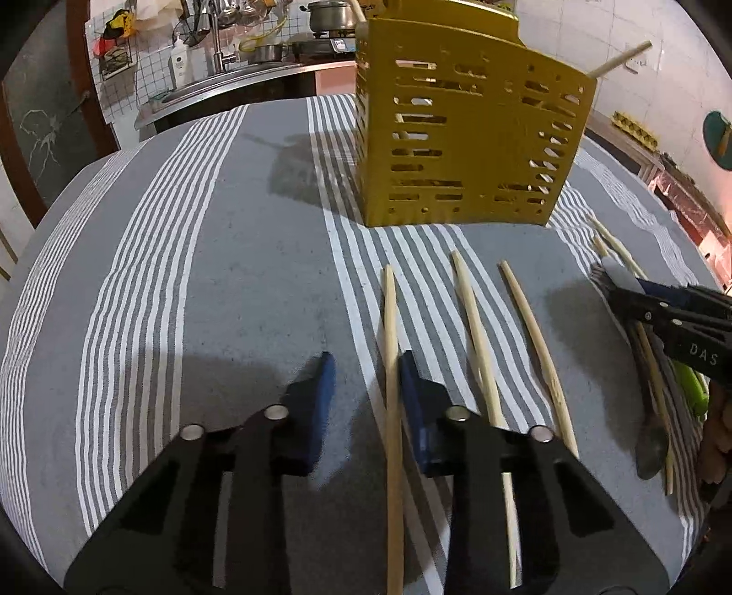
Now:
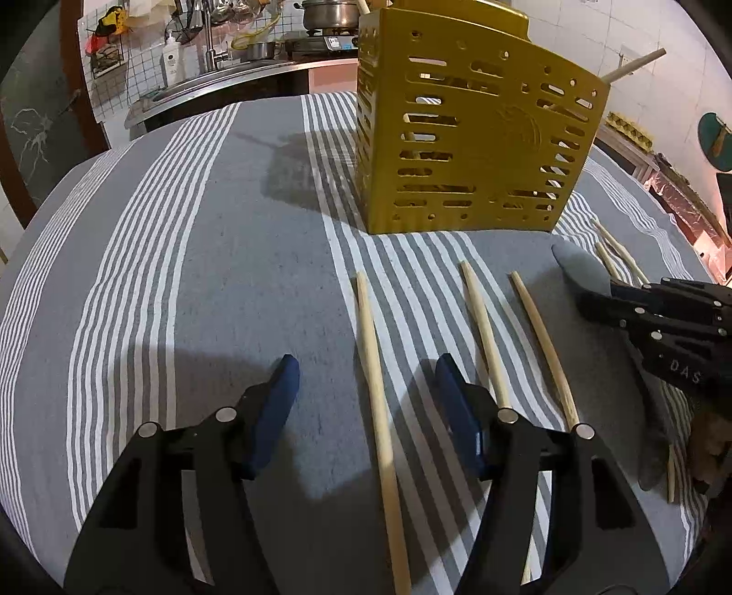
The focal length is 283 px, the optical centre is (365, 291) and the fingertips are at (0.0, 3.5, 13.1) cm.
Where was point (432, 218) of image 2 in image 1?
[425, 211]
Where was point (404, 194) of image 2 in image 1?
[398, 189]
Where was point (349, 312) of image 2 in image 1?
[346, 298]
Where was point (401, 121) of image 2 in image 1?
[394, 121]
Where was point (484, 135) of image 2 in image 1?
[472, 132]
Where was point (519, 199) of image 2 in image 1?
[510, 193]
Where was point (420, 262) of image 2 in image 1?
[413, 252]
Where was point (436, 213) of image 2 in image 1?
[429, 206]
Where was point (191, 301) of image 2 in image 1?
[200, 287]
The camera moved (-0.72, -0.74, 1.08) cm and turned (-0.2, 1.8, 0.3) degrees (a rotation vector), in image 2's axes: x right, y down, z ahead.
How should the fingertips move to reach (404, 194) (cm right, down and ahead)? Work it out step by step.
Same point in image 1: (398, 189)
Lens distortion: small
With the camera's turn undone = (398, 189) rotated by (0.2, -1.8, -0.3) degrees = (389, 188)
Shift in x = 389 - 404 = -15 px
Pixels from centre = 389 - 365 = 24 px
Depth = (focal length × move right - pixels from centre × move ahead) / shift = (283 × (-0.72) - 24 × 1.08) / (-15) = (-203.76 - 25.92) / (-15) = -229.68 / (-15) = 15.3 cm
Right of the camera ≈ 2.2 cm
Down from the camera ≈ -5.5 cm
Offset = (right, down, depth) - fingertips = (2.2, -5.5, 15.3) - (0.0, 3.5, 13.1) = (2.2, -9.0, 2.2) cm
Would closing now pinch that exact spot? no
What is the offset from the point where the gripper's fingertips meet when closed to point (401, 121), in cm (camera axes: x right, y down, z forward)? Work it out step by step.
Same point in image 1: (394, 121)
Lens distortion: too large to triangulate
Estimated depth ≈ 11.4 cm
Right of the camera ≈ 1.7 cm
Down from the camera ≈ -7.9 cm
Offset = (right, down, depth) - fingertips = (1.7, -7.9, 11.4) - (0.0, 3.5, 13.1) = (1.7, -11.4, -1.7) cm
Would closing now pinch that exact spot? no
